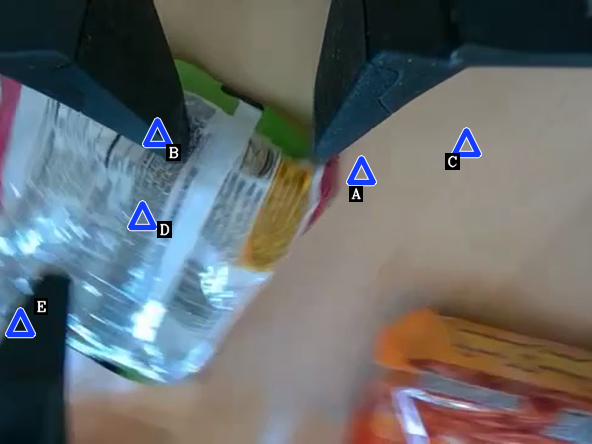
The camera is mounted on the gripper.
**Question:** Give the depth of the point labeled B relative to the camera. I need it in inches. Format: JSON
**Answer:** {"value_in": 3.3}

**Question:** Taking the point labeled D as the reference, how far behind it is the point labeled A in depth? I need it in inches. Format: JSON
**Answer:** {"value_in": 0.8}

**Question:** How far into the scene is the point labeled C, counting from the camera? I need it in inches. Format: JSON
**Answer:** {"value_in": 5.4}

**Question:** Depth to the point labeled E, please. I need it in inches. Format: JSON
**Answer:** {"value_in": 5.1}

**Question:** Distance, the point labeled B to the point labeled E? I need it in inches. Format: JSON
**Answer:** {"value_in": 3.6}

